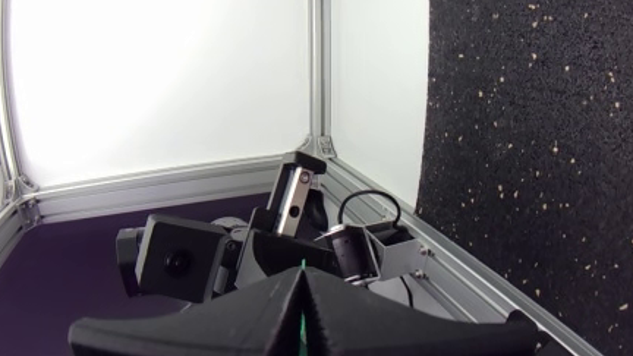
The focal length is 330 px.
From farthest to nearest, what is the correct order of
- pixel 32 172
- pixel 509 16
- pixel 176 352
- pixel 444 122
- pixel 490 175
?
pixel 32 172 > pixel 444 122 > pixel 490 175 > pixel 509 16 > pixel 176 352

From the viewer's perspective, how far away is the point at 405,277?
21.45 inches

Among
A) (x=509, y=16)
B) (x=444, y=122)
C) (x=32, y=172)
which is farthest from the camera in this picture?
(x=32, y=172)

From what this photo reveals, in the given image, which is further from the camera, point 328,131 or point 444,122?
point 328,131

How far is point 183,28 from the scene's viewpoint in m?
0.62

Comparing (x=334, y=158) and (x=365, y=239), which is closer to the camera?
(x=365, y=239)

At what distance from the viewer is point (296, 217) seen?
0.609 feet

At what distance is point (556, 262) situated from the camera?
0.26 metres

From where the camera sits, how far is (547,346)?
0.746 feet

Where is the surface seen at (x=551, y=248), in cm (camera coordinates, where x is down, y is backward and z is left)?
(6.8, -26.5, -23.3)

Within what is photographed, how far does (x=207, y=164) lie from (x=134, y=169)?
0.17 m

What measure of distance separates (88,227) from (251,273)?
2574 millimetres

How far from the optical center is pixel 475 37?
12.67 inches

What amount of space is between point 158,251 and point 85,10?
66.7 centimetres

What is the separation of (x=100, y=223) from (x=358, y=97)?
7.567ft

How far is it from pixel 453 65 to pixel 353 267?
0.28 metres

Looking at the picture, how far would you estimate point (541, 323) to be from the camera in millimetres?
262

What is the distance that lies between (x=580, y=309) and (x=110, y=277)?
7.071ft

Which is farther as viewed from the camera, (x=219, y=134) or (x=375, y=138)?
(x=219, y=134)

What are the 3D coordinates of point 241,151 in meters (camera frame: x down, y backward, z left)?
(-0.061, -0.756, 0.174)

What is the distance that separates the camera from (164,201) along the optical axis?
0.68 metres

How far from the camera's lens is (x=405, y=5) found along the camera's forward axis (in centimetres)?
44.1

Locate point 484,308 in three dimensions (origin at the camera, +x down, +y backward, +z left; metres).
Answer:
(0.150, -0.331, -0.196)
